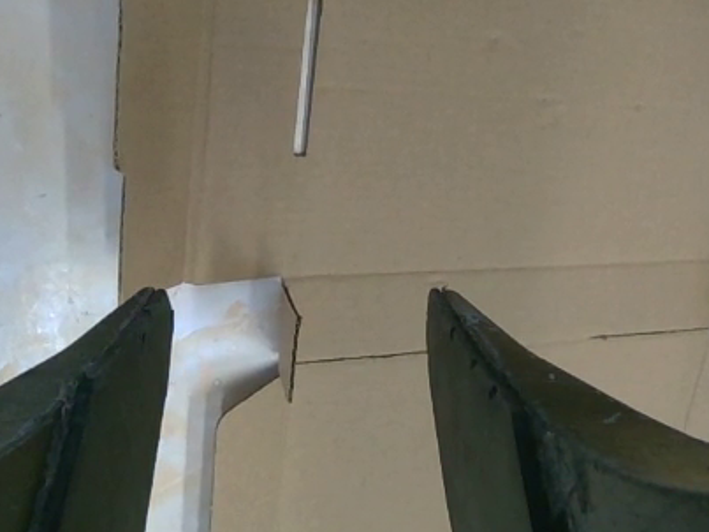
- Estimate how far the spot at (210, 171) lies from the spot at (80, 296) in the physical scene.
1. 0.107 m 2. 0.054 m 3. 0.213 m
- 2
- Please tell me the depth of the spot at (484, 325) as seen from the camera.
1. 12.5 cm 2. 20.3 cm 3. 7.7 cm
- 1
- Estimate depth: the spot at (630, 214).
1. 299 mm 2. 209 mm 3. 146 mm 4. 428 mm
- 1
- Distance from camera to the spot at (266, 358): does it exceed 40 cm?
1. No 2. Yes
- 1
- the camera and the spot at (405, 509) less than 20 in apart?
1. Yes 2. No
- 1
